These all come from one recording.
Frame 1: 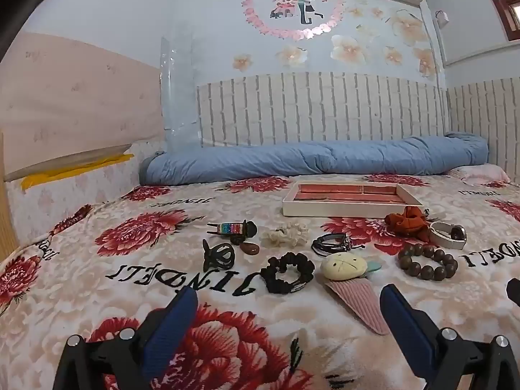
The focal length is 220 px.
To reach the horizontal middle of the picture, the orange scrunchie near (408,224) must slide left.
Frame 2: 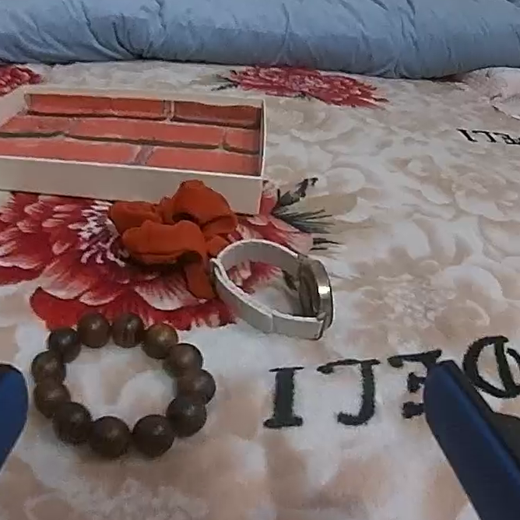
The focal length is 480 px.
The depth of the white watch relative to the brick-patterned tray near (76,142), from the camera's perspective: closer.
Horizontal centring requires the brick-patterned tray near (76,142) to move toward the right.
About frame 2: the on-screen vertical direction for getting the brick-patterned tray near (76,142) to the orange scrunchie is down
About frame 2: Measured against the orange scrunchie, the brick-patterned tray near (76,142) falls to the left in the image.
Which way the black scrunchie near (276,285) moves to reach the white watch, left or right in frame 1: right.
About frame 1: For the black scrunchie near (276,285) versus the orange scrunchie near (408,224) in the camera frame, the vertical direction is down.
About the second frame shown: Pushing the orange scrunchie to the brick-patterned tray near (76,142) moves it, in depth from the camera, farther
